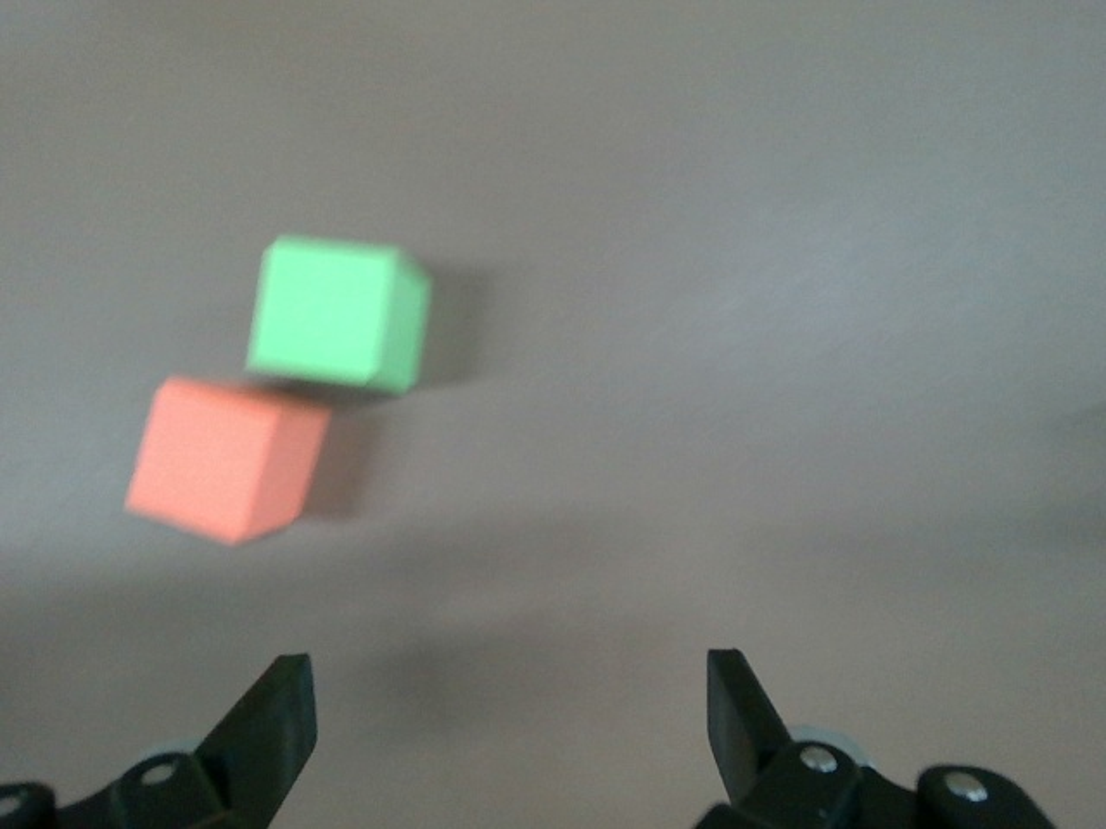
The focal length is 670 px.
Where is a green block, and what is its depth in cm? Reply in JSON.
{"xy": [339, 315], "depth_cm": 30.6}
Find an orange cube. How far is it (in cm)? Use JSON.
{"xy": [225, 467], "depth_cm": 30.8}
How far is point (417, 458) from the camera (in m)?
0.365
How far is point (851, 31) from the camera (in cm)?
34.5
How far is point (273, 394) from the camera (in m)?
0.370
